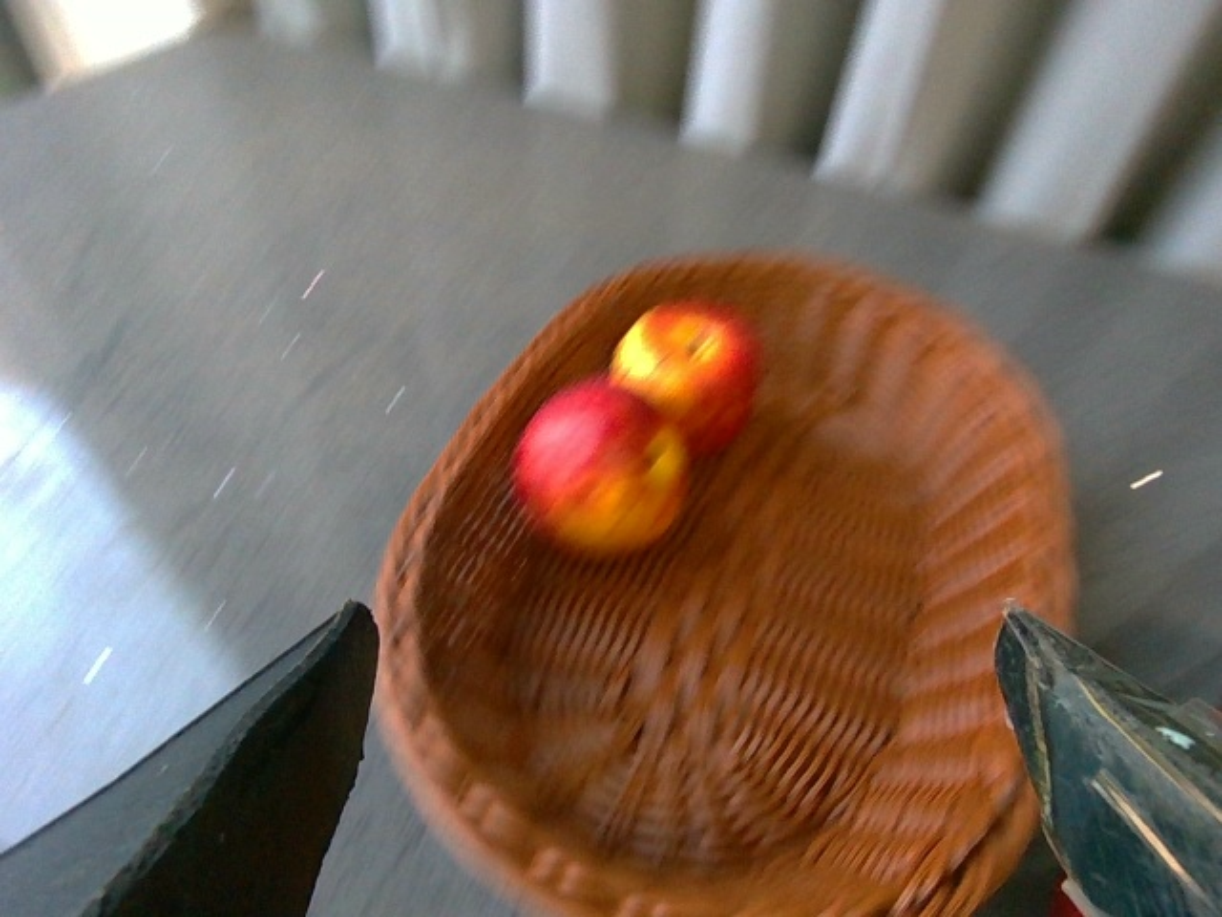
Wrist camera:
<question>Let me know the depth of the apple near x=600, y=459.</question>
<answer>0.285m from the camera.</answer>
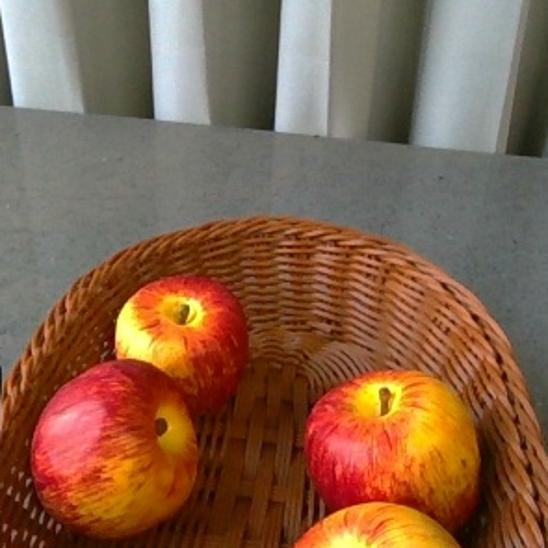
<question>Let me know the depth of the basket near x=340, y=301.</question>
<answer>0.444m from the camera.</answer>
